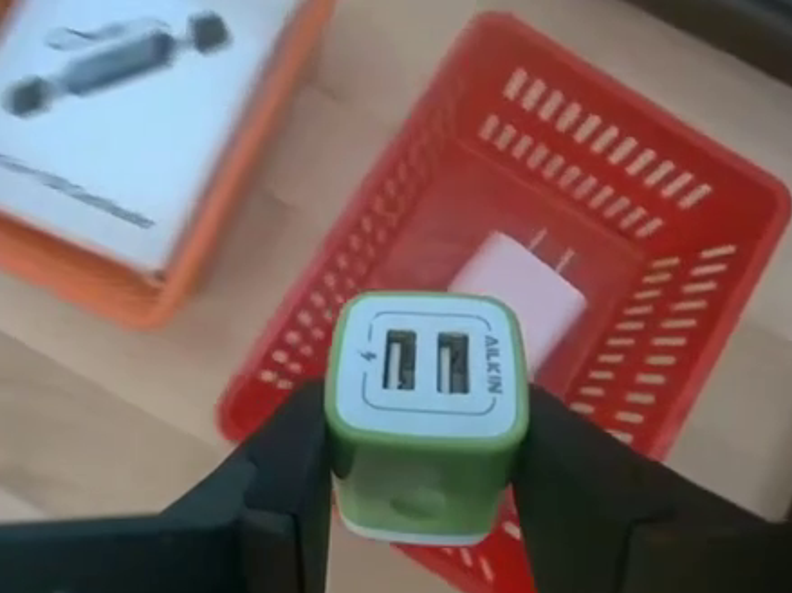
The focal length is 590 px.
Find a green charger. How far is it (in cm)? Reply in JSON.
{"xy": [426, 386], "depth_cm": 9.2}
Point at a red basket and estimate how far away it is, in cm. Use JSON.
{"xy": [538, 155], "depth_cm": 22.1}
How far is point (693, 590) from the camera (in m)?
0.05
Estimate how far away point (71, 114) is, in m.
0.19
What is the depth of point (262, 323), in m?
0.22
